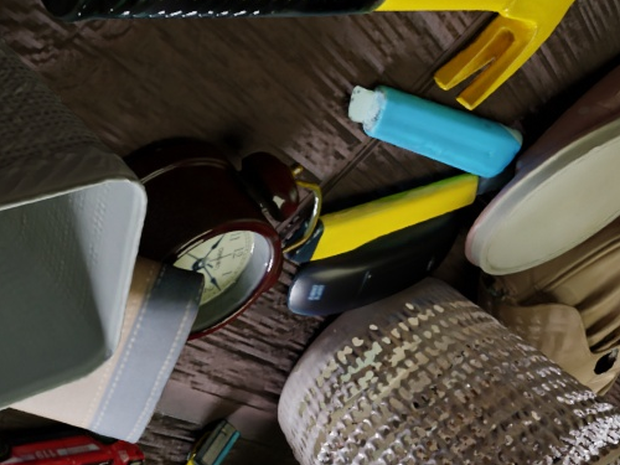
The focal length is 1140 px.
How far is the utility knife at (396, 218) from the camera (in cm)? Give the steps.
Edge pixels: (305, 241), (500, 183)
True span across the line of sight ≈ 12.0 cm
Apparent span = √((500 − 305)² + (241 − 183)²) = 203 px
Distance from the camera = focal length × true span / apparent span = 1140 × 12.0 / 203 = 67.4 cm
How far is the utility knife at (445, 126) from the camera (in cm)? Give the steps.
Edge pixels: (349, 100), (514, 159)
True span across the line of sight ≈ 9.6 cm
Apparent span = √((514 − 349)² + (159 − 100)²) = 175 px
Distance from the camera = focal length × true span / apparent span = 1140 × 9.6 / 175 = 62.5 cm
